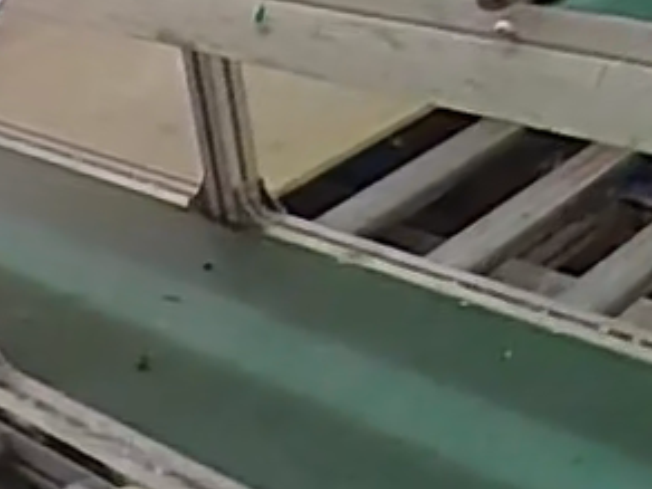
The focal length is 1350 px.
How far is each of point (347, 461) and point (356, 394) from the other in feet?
0.330

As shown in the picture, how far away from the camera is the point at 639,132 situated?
620 millimetres

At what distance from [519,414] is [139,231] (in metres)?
0.520

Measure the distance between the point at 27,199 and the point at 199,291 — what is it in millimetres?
376

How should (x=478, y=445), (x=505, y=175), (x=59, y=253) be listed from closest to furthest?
(x=478, y=445), (x=59, y=253), (x=505, y=175)

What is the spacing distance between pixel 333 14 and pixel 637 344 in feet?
1.681

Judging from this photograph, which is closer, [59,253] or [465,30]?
[465,30]

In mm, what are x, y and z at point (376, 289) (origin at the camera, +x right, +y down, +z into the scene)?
(47, 42, 1273)

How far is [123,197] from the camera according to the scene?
151.2cm

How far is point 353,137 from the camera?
4.899 feet

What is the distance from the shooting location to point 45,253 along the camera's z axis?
1.415m

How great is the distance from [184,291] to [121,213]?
251 millimetres

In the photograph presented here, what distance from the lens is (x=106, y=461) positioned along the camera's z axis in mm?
1054

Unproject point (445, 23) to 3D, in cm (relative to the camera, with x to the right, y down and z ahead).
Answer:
(5.9, -10.9, 68.1)

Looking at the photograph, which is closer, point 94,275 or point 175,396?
point 175,396

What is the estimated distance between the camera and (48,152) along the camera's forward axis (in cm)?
163.8

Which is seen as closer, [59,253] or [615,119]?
[615,119]

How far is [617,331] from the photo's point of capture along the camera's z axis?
44.88 inches

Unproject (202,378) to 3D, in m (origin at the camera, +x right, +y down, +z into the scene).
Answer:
(-0.106, 0.114, 1.151)

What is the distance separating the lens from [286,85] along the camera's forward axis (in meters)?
1.412

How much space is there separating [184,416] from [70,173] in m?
0.559

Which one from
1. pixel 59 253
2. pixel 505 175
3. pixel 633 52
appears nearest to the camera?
pixel 633 52

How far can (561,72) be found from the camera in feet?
2.126
